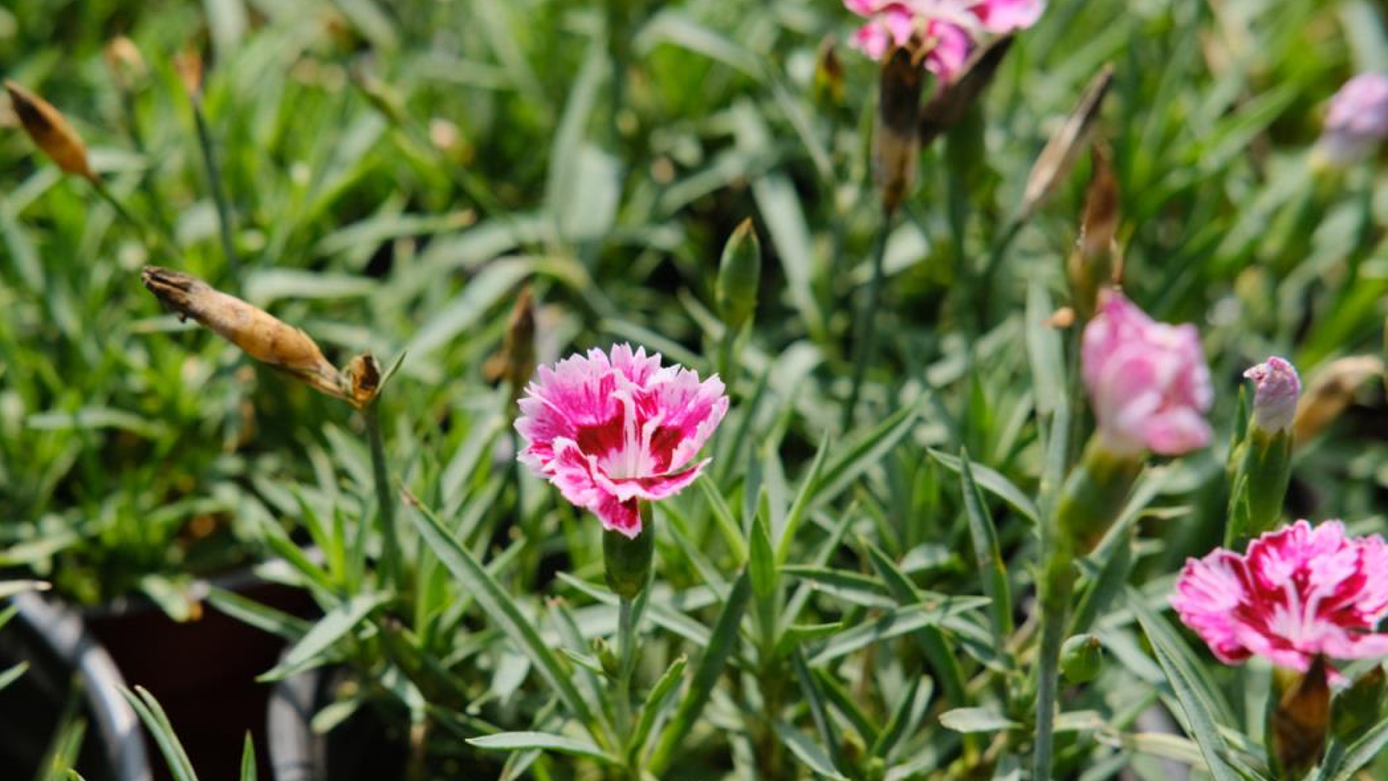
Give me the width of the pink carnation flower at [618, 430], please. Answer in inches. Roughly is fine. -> About 1 in.
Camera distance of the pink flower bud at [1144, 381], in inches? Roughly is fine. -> I'd estimate 11 in.
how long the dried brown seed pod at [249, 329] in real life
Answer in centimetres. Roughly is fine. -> About 4 cm.
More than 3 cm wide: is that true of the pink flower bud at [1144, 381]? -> No.
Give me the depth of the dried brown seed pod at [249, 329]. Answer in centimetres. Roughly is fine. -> About 33 cm from the camera.
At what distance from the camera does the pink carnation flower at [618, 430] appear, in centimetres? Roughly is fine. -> The depth is 31 cm.
